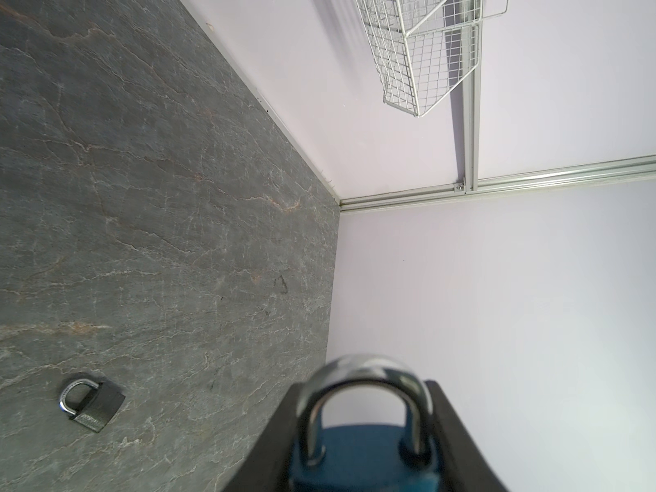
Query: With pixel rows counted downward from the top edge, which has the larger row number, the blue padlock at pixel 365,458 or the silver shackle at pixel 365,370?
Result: The blue padlock.
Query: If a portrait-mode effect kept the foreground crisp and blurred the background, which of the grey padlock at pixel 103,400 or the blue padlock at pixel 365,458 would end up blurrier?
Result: The grey padlock.
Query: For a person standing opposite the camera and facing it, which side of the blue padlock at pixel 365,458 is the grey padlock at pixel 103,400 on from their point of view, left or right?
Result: Right.
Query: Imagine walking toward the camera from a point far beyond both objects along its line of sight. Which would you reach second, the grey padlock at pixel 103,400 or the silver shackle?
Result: The silver shackle.
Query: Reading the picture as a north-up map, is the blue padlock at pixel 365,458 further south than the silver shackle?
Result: Yes.
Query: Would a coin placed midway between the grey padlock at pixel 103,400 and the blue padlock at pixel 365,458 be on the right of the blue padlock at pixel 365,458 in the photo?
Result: No.
